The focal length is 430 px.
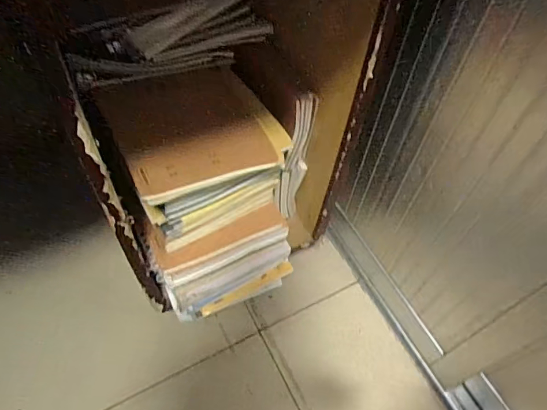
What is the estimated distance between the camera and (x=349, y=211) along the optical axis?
80.9cm

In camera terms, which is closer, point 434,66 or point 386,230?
point 434,66

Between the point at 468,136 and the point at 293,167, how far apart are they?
0.275 meters

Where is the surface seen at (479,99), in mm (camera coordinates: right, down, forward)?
(217, -112, 453)

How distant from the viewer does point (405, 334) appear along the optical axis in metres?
0.790

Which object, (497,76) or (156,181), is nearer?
(497,76)

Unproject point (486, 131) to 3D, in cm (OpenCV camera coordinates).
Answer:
(22.8, -7.9, 46.1)

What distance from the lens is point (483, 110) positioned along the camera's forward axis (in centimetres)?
45.4

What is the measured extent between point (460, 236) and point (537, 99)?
218mm

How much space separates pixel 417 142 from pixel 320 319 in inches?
15.35

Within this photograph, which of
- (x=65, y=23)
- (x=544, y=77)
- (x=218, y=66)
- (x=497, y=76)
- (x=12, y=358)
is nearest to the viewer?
(x=544, y=77)

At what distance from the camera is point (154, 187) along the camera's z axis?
0.488 m

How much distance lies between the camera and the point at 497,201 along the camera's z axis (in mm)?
485

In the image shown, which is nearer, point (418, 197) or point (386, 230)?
point (418, 197)

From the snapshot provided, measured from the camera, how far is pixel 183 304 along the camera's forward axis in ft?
2.070

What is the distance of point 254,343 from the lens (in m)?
0.777

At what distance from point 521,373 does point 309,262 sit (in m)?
0.397

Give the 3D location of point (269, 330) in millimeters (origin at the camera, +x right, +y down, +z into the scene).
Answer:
(-8, 231, 792)

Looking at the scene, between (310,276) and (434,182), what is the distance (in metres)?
0.364

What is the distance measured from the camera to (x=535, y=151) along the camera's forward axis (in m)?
0.419

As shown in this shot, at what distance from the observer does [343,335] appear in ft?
2.574

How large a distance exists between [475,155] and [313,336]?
1.463 feet

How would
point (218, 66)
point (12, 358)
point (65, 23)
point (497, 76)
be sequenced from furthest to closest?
point (12, 358), point (218, 66), point (65, 23), point (497, 76)
